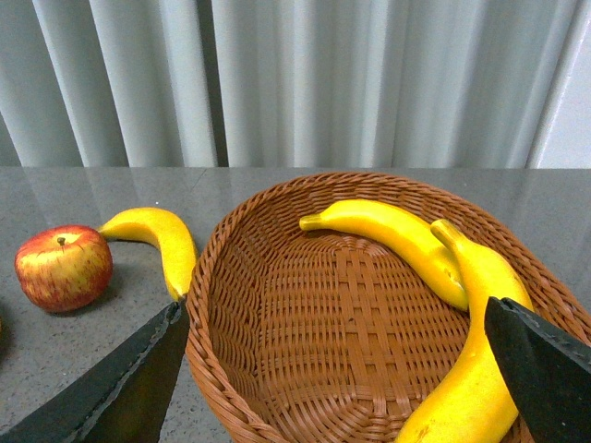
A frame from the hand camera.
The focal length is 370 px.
**Side of the banana at (157, 226) with respect to the end effector: left or right?**
left

**Side of the apple at (65, 263) with respect to the end effector: left or right?**
left

**The basket at (320, 341): nearer than 260 millimetres to the end effector's fingertips? Reply YES or NO.**
YES

**Approach-axis distance from fingertips to the banana at (157, 226), please.**
261 millimetres

**Going 300 millimetres along the direction the fingers point: short of the apple at (65, 263) still? Reply YES or NO.**
NO

